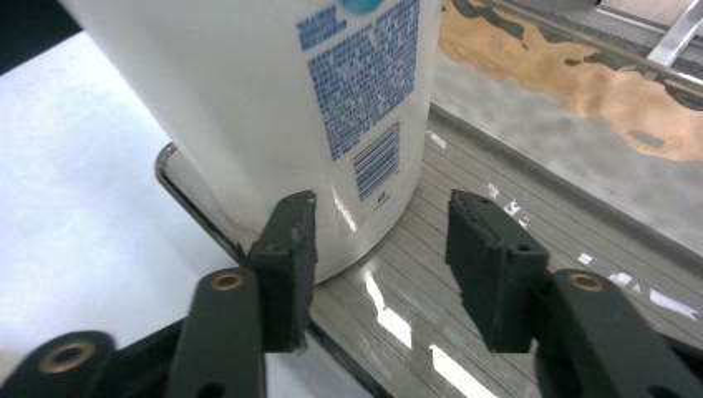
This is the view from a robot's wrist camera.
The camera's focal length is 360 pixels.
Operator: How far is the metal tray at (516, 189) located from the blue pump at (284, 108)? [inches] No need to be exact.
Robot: 6in.
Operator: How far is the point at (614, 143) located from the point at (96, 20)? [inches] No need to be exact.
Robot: 8in.
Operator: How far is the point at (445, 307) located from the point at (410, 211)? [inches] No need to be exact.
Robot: 2in.
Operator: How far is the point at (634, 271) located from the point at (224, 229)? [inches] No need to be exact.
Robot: 7in.
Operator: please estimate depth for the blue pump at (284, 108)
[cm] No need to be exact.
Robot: 8cm.
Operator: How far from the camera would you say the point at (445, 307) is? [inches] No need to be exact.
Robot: 7in.
